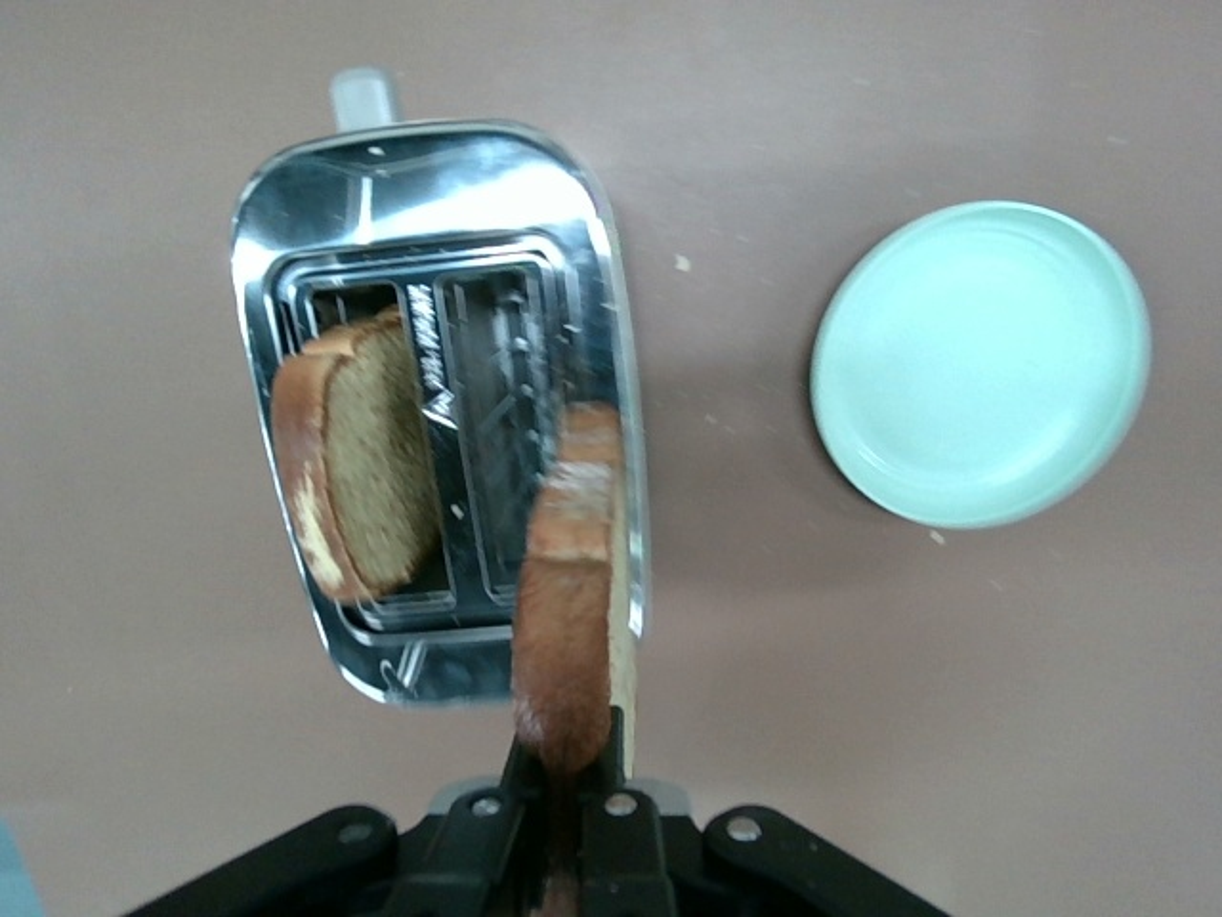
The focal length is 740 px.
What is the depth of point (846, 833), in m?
0.578
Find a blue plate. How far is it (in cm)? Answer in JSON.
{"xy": [982, 362], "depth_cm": 46.5}
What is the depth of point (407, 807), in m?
0.577
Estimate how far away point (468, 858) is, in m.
0.100
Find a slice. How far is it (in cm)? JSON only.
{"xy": [350, 440], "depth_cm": 27.3}
